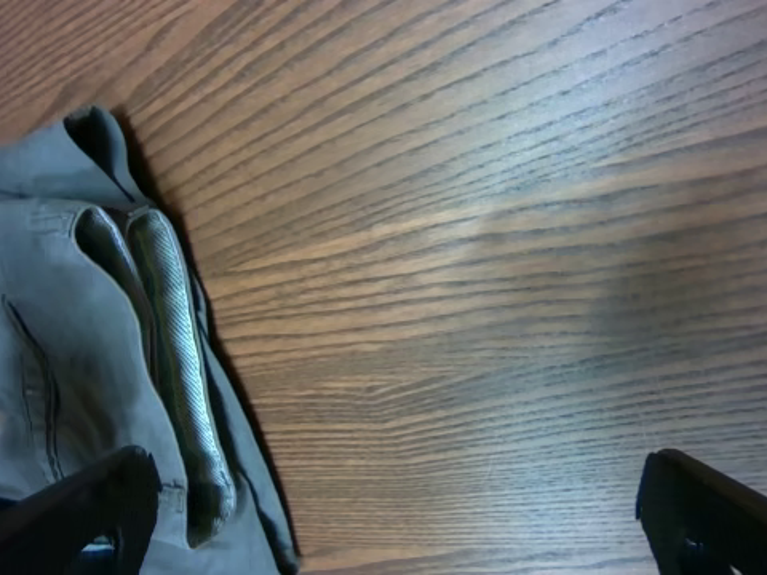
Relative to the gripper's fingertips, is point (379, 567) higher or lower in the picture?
lower

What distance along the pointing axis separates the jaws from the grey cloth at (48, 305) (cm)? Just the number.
17.5

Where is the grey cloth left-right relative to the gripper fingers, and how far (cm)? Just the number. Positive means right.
-19.0

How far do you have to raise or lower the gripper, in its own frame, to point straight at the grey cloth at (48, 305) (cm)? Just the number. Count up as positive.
-5.4

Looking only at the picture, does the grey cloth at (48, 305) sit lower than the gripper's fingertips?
no

